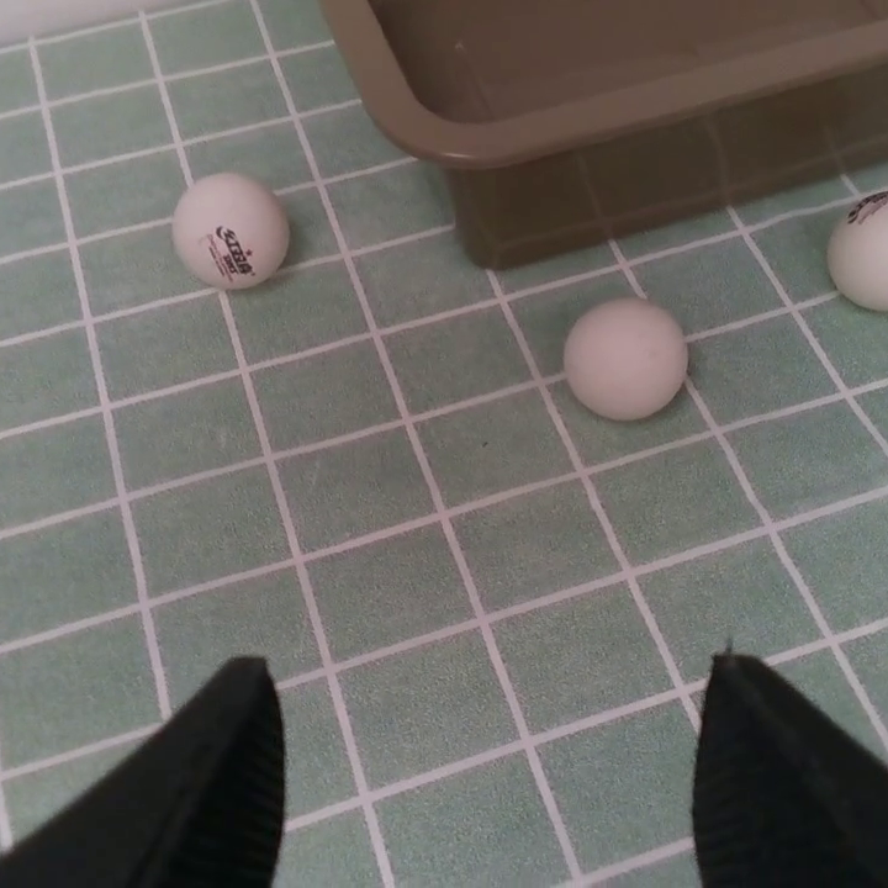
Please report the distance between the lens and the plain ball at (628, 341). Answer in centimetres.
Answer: 34.9
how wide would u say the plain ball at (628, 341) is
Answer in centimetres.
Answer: 3.8
